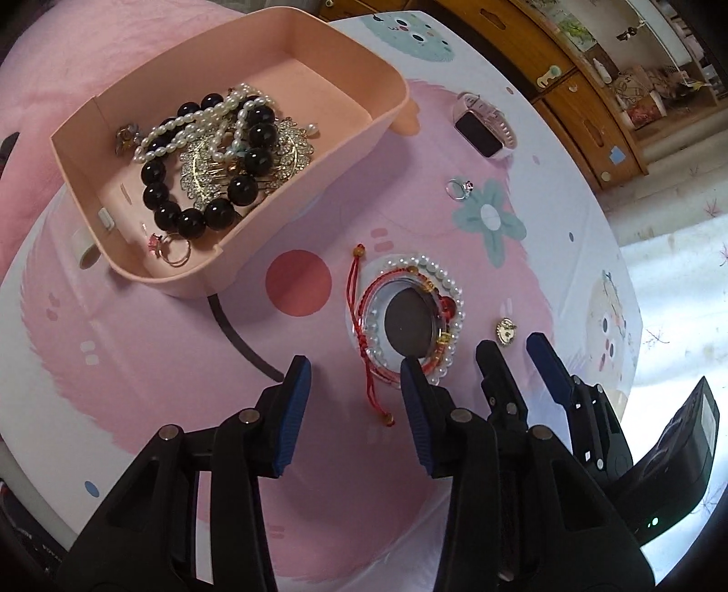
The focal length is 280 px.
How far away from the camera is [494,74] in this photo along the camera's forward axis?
0.254 m

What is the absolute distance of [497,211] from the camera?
19.9 cm

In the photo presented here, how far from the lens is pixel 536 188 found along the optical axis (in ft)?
0.746

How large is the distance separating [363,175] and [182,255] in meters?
0.115

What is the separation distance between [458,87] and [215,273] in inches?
10.99

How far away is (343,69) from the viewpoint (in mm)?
151

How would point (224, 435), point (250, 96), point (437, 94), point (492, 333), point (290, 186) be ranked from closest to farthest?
point (224, 435), point (290, 186), point (250, 96), point (492, 333), point (437, 94)

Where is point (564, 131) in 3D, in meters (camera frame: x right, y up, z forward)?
(0.622, 0.462, 0.572)

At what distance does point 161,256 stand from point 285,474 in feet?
0.439

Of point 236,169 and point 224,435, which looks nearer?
point 224,435

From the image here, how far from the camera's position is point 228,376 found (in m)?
0.123

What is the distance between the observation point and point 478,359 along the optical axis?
158 mm

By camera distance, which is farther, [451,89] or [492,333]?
[451,89]

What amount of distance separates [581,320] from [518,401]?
0.187 metres

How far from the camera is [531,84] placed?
54.4 centimetres

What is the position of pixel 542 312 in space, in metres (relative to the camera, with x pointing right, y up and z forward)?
(0.158, -0.024, 0.201)

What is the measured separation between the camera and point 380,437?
0.467ft

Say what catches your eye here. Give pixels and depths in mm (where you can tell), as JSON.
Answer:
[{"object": "black bead bracelet", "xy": [199, 181]}, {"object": "pale pink plastic box", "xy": [237, 150], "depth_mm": 120}]
